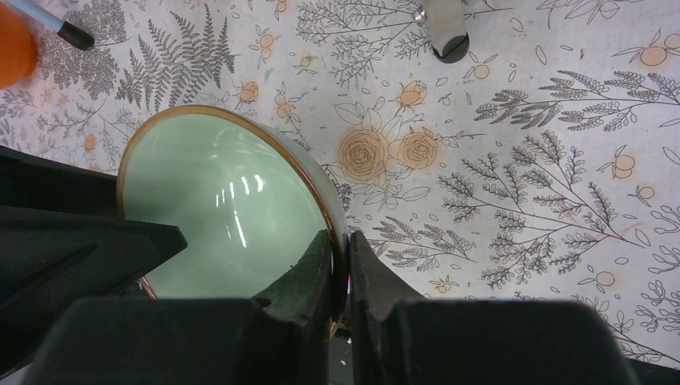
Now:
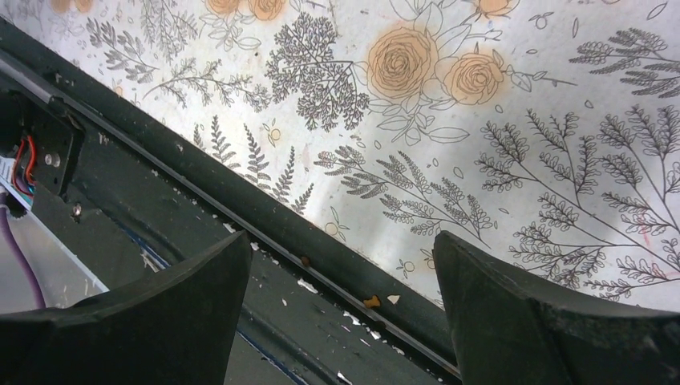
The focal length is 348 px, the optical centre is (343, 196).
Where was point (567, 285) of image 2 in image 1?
[539, 269]
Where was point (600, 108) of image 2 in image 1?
[506, 144]
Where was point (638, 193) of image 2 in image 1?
[554, 191]
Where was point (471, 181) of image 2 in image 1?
[444, 220]
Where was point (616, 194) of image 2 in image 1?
[541, 196]
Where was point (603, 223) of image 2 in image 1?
[542, 218]
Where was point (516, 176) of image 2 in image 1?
[473, 206]
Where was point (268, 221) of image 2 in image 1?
hidden
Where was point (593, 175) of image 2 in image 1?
[522, 188]
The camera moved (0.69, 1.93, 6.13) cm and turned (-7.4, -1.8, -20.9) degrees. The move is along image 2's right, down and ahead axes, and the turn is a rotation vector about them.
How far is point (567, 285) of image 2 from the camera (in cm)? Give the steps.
Match in image 1: (539, 269)
Lens distortion: small
With the camera's turn undone = (539, 269) rotated by (7.4, 1.8, 20.9) degrees = (516, 290)
Parallax in x = 516 - 567 = -51 px
Pixels from centre = 516 - 343 = 173 px
Depth = (focal length * move right - pixels from centre * move ahead) / parallax = (348 * 0.69 - 173 * 6.13) / (-51) = (240.12 - 1060.49) / (-51) = -820.37 / (-51) = 16.1 cm
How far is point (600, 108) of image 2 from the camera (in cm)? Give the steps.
Match in image 1: (506, 144)
Lens distortion: small
With the camera's turn undone = (506, 144) rotated by (7.4, 1.8, 20.9) degrees = (539, 163)
Parallax in x = 539 - 600 = -61 px
Pixels from centre = 539 - 343 = 196 px
Depth = (focal length * move right - pixels from centre * move ahead) / parallax = (348 * 0.69 - 196 * 6.13) / (-61) = (240.12 - 1201.48) / (-61) = -961.36 / (-61) = 15.8 cm
